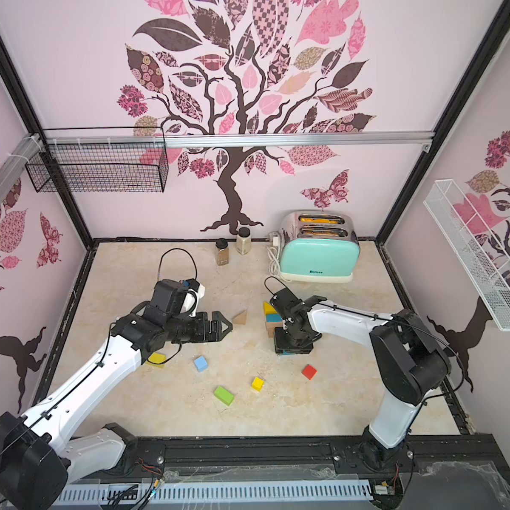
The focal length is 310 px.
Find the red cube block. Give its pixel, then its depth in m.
(308, 371), 0.892 m
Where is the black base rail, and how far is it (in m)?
(445, 472), 0.734 m
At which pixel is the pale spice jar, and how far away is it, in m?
(243, 240), 1.136 m
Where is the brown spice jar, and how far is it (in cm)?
(223, 254), 112.8 cm
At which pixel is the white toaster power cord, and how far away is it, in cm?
(275, 239), 109.2 cm
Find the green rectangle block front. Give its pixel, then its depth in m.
(223, 394), 0.846 m
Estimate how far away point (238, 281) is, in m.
1.111
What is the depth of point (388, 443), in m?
0.624
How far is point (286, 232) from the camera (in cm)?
105.4
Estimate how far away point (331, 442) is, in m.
0.770
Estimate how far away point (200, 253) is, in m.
1.209
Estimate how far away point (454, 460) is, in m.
0.750
